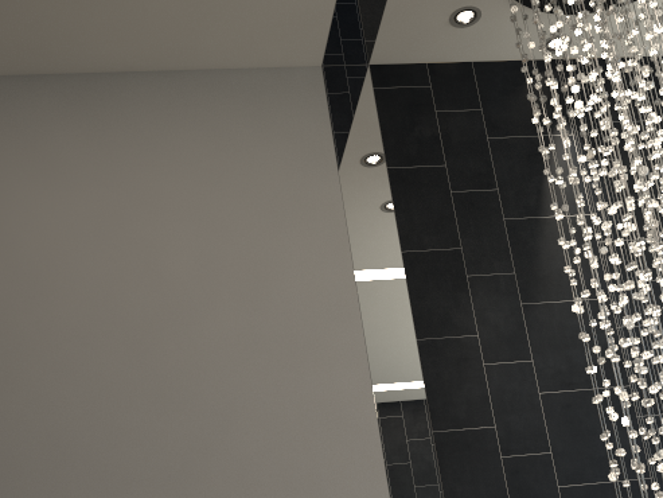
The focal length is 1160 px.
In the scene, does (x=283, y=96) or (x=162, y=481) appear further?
(x=283, y=96)

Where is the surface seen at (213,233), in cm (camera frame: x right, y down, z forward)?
(-68, -8, 675)

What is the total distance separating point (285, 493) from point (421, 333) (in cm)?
125

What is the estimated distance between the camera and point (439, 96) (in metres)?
7.44

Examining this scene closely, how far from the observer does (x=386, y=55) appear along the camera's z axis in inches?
292

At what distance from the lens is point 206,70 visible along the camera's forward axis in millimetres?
7266

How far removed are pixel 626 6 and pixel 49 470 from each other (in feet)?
14.3

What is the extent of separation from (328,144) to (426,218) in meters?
0.74

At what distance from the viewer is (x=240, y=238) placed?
266 inches

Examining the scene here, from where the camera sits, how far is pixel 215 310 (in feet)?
21.4

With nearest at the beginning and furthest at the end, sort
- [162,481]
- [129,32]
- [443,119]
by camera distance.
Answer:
[162,481] < [129,32] < [443,119]

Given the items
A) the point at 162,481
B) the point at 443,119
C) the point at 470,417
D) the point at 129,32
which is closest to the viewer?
the point at 162,481

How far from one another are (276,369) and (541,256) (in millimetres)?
1769

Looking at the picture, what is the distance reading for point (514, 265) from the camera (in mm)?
6951

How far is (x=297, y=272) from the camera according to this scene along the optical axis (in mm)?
6715

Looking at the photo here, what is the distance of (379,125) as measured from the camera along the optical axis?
7268 mm

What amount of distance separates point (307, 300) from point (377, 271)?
46 centimetres

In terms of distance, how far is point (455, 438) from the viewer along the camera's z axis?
20.9 feet

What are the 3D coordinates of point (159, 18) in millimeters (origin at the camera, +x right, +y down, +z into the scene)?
(-965, -1258, 6806)

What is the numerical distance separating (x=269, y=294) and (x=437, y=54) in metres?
1.94

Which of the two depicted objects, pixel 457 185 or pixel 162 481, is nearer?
pixel 162 481

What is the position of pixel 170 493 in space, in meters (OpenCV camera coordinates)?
(-0.85, 1.28, 5.99)

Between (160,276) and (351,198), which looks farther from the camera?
(351,198)
